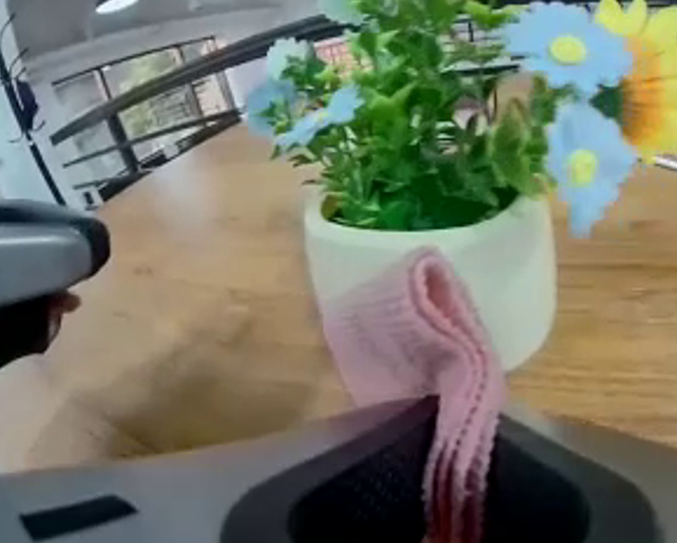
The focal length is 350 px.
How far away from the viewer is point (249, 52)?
3.554 ft

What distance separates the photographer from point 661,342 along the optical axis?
5.06 inches

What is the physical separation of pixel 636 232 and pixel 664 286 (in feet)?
0.190

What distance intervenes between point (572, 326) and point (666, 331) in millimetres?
51

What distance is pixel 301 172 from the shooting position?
0.459m

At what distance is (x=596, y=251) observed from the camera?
192mm

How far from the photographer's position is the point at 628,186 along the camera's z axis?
228 millimetres

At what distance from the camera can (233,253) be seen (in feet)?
1.125

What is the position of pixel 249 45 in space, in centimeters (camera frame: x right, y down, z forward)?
(-32.9, -71.5, 107.1)

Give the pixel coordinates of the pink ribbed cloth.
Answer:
(420, 331)

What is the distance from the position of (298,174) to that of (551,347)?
0.373 meters

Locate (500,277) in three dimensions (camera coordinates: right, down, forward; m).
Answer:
(0.065, 0.003, 0.136)

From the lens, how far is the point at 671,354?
122mm

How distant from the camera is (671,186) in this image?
0.208m
